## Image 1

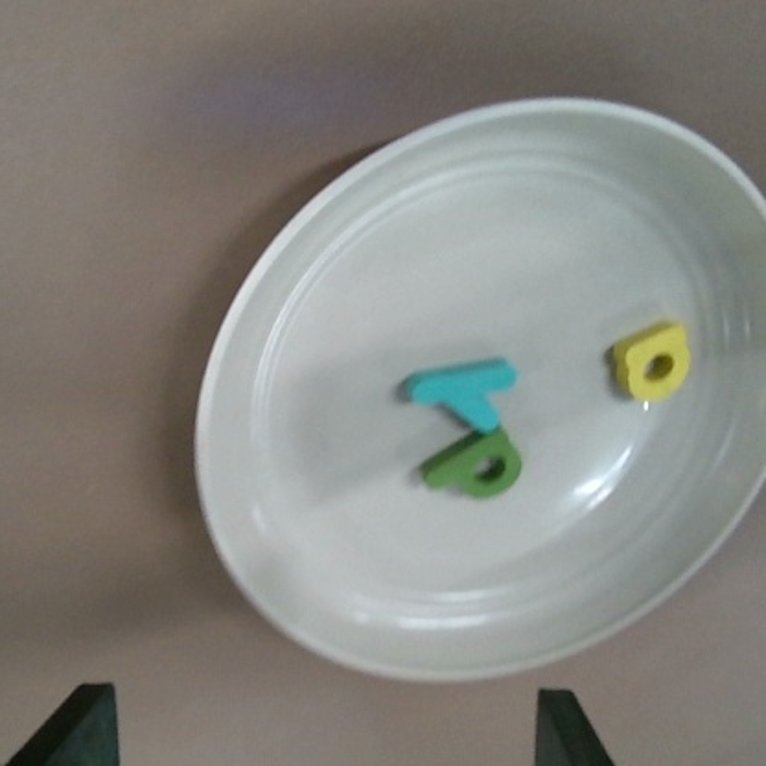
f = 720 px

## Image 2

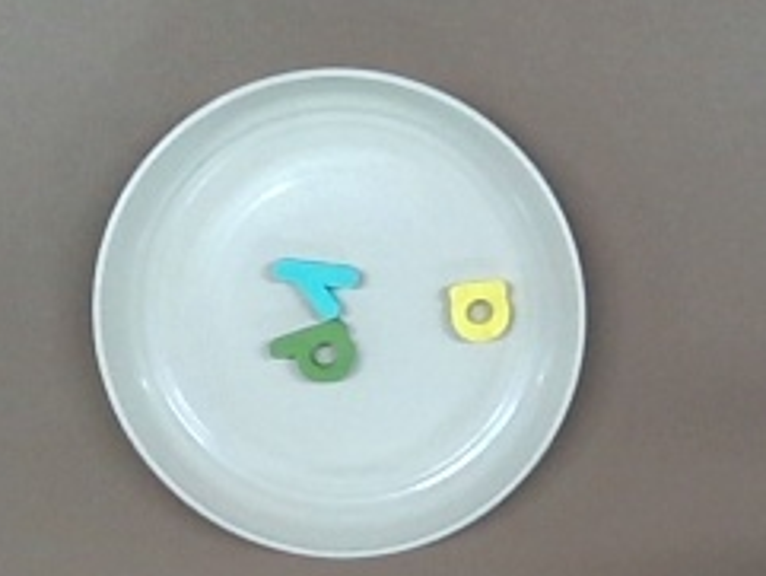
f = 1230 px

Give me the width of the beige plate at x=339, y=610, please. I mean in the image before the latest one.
Just about 19.4 cm.
